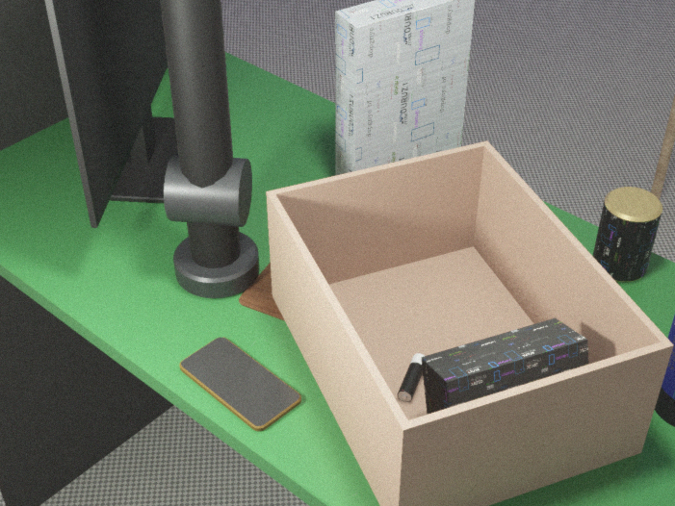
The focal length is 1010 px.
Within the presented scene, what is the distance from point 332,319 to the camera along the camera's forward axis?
1078 mm

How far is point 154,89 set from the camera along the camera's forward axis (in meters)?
1.523

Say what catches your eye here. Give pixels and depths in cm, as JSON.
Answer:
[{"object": "phone", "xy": [241, 383], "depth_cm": 120.4}, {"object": "can", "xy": [627, 233], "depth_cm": 129.8}, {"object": "battery", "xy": [411, 379], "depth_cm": 118.9}, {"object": "box", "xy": [402, 75], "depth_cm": 137.4}]

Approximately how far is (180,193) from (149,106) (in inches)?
12.12

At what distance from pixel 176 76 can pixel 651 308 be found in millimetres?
670

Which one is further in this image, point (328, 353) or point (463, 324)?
point (463, 324)

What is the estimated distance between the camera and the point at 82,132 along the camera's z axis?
1.203 m

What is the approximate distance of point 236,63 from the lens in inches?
71.07

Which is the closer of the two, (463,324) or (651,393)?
(651,393)

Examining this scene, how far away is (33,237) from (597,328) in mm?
784

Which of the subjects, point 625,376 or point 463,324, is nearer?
point 625,376

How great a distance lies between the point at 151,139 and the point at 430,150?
428 millimetres

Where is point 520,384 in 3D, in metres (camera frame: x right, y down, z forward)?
(0.196, 0.141, 1.085)

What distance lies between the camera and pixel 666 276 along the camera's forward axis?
4.473 feet

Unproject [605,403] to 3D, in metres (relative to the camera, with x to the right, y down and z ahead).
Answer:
(0.276, 0.155, 1.040)

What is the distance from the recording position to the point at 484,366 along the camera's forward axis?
107.0cm

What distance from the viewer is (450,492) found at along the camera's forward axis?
1.032 meters

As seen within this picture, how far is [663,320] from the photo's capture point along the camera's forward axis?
4.255ft
